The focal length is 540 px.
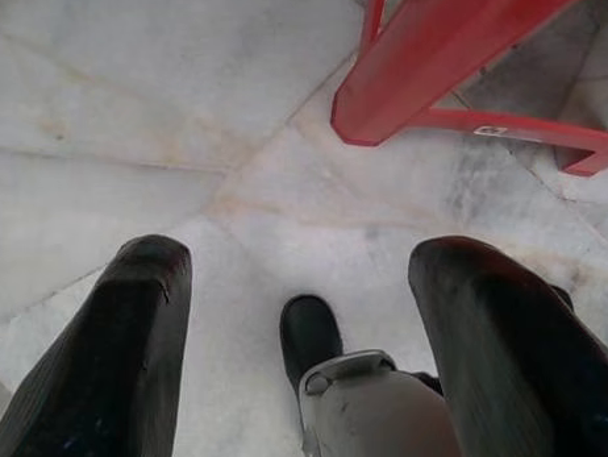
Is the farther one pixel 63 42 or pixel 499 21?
pixel 63 42

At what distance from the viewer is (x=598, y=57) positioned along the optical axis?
2.250 ft

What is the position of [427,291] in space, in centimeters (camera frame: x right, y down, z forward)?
(2.2, 1.2, 10.0)

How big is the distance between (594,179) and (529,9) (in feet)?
1.436

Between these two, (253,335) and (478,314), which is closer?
(478,314)

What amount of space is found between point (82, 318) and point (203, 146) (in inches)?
23.58

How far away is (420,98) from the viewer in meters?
0.481

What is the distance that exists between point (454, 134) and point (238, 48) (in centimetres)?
28.6

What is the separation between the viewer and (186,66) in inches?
25.67

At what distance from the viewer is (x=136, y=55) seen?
64.8cm

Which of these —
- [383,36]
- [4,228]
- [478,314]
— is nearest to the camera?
[478,314]

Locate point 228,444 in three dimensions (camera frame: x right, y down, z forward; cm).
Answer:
(-8.9, 25.5, 63.3)

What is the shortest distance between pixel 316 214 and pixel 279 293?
10.5 centimetres

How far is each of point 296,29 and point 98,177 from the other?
30.4 cm

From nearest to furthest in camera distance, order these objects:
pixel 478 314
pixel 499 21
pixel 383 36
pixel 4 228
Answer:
pixel 478 314 < pixel 499 21 < pixel 383 36 < pixel 4 228

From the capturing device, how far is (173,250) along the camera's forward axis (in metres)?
0.093

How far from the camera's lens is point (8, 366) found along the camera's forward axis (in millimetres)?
621

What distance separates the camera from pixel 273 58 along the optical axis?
0.659 metres

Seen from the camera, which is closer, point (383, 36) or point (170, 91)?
point (383, 36)

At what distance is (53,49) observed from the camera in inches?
25.25

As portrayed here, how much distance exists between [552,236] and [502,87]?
0.634 ft

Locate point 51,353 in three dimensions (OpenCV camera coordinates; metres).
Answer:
(-0.031, 0.016, 0.065)

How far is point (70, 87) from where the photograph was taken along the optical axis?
641 mm
